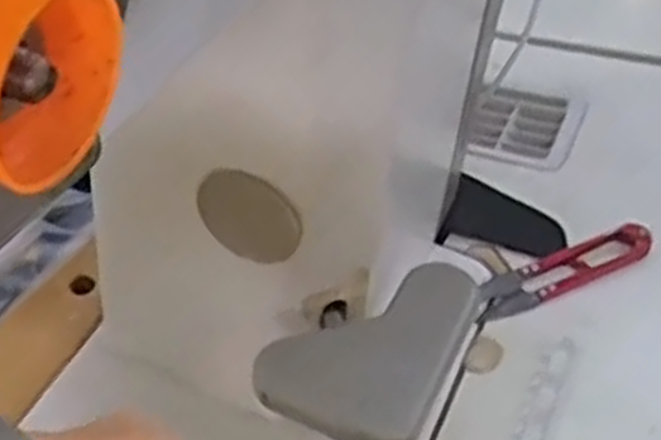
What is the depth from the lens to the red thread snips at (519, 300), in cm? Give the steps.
Opposite edges: (481, 313), (653, 239)
Actual size across the view ≈ 10.7 cm
Apparent size = √((653 - 481)² + (313 - 239)²) = 187 px
Focal length ≈ 980 px
Distance = focal length × actual size / apparent size = 980 × 10.7 / 187 = 56.1 cm
